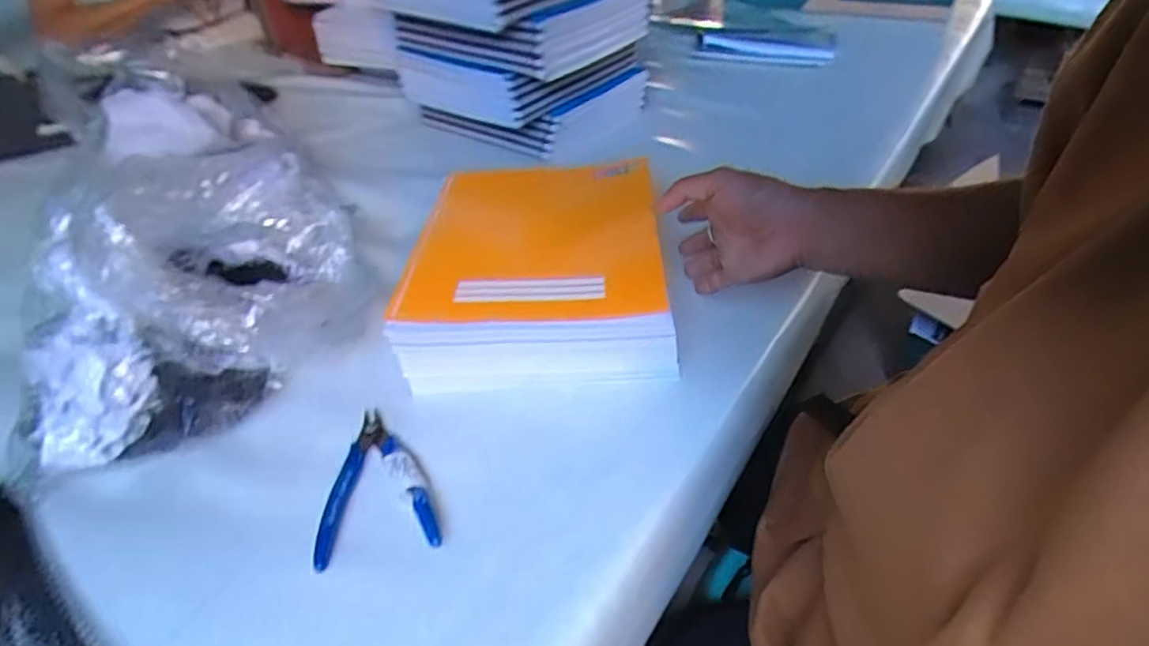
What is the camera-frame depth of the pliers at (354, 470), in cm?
39.8
